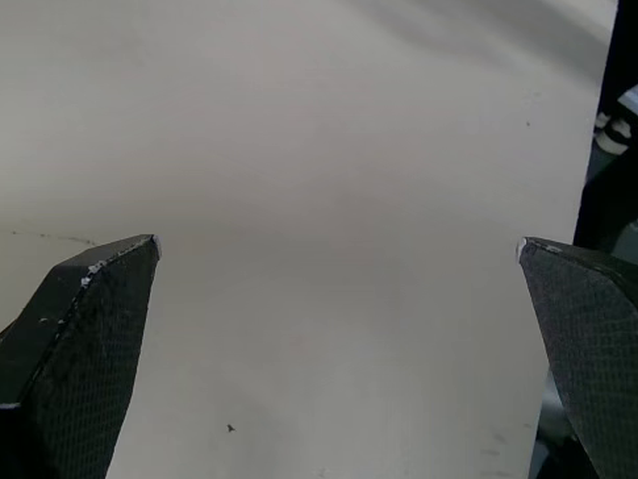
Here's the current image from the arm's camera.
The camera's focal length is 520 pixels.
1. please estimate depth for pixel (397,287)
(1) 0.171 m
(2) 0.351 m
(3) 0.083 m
(1)
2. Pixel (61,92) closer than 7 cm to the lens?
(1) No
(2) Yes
(1)
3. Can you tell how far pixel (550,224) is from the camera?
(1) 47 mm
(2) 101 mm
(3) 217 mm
(3)
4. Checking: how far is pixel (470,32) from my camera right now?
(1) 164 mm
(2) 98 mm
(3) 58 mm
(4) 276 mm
(4)
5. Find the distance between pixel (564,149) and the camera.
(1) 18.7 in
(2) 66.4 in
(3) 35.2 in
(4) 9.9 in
(4)
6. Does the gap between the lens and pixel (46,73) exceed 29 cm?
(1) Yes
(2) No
(2)
